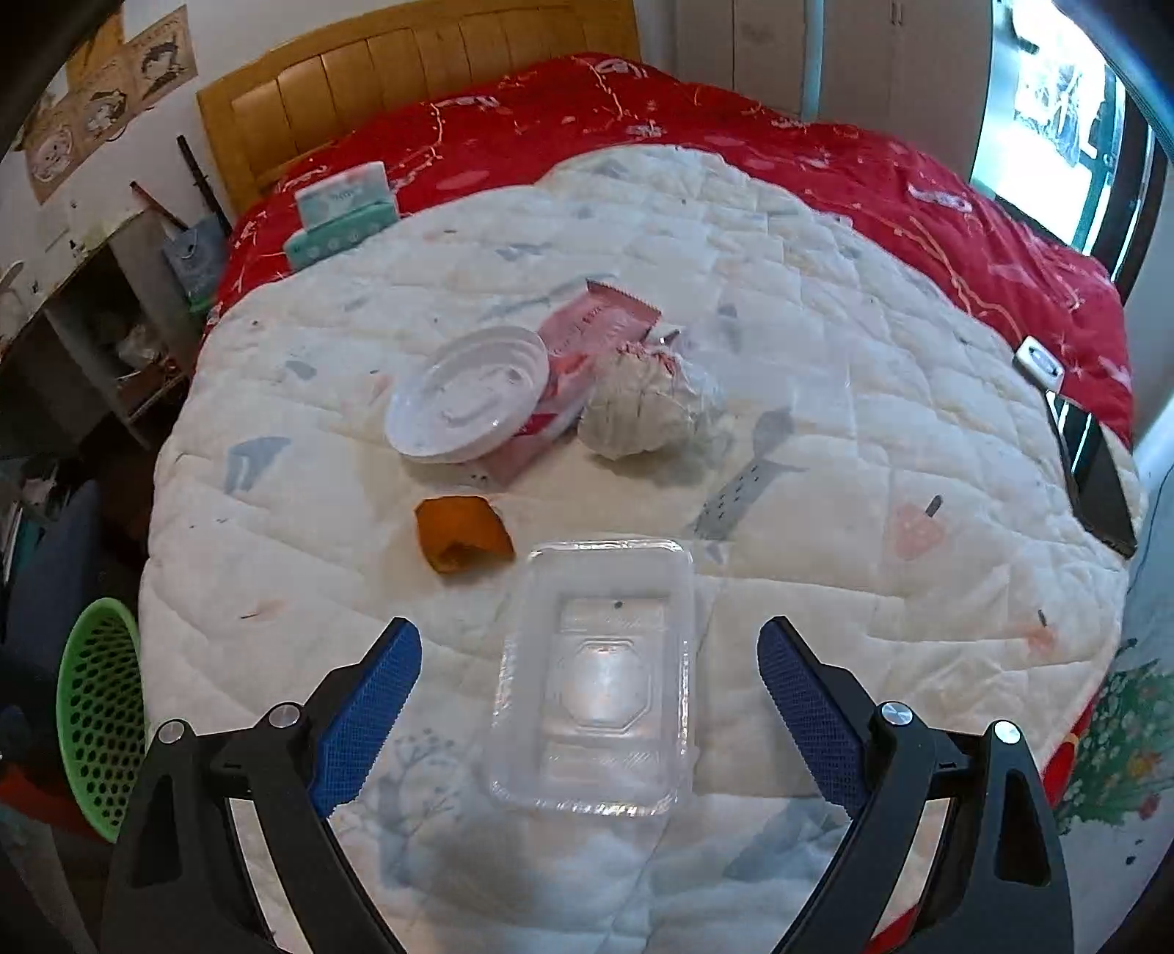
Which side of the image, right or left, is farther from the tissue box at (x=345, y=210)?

Right

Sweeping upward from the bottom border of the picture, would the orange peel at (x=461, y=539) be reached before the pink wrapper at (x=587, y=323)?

Yes

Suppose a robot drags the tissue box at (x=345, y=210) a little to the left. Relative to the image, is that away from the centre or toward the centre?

Away from the centre

